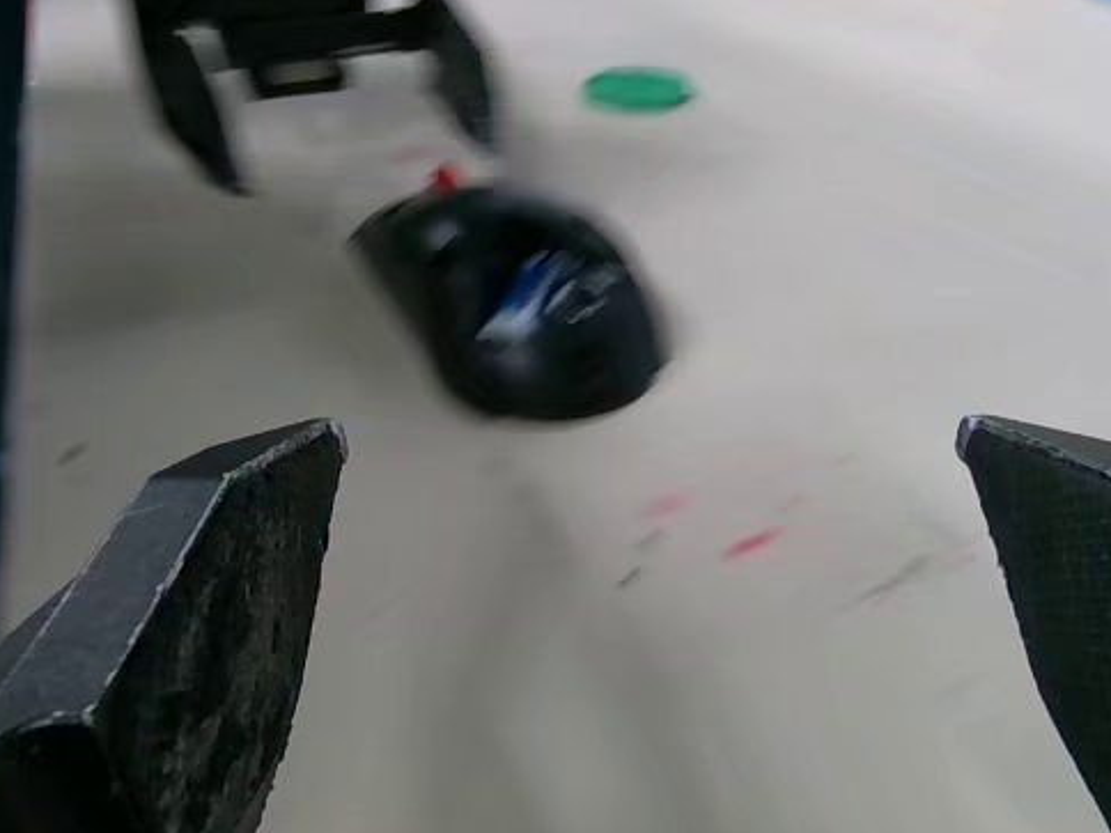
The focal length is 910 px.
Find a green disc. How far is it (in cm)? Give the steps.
Position in the image: (620, 88)
Edges: (584, 89), (692, 89)
Size in pixels = 692 - 584 = 108 px
Actual size ~ 5.0 cm
Distance = focal length * actual size / size in pixels = 910 * 5.0 / 108 = 42.1 cm
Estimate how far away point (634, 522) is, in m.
0.190
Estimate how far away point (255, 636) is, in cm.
7.5
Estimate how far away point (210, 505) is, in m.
0.069
